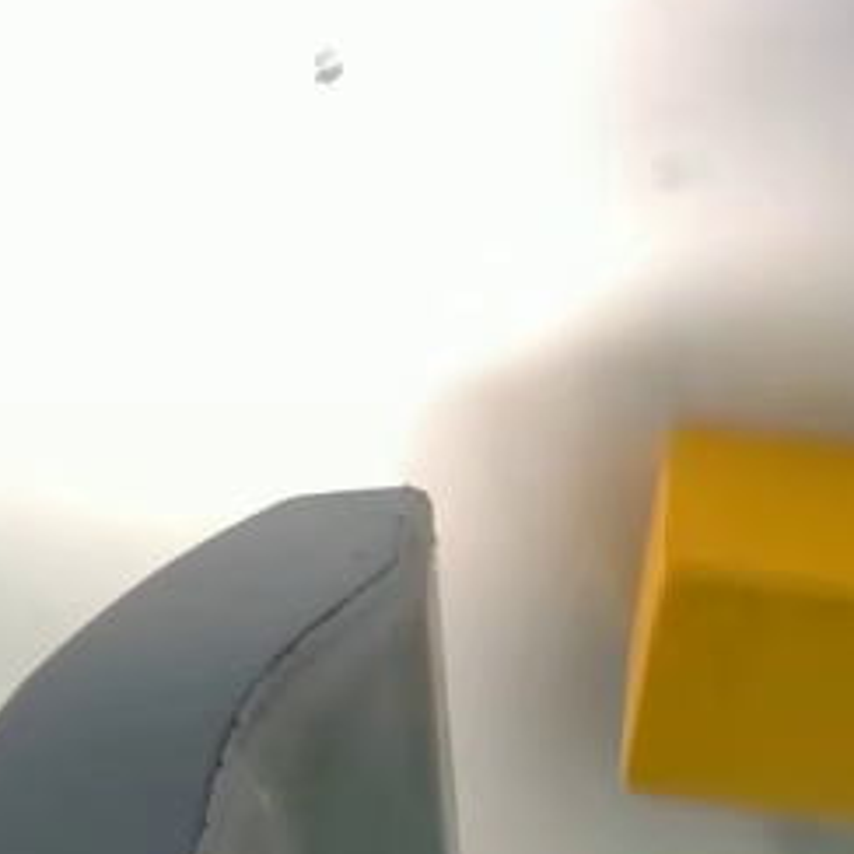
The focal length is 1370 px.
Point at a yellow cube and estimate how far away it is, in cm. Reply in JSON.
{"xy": [803, 600], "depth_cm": 17.6}
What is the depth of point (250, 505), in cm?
22.8
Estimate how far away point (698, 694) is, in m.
0.19
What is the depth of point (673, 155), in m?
0.18
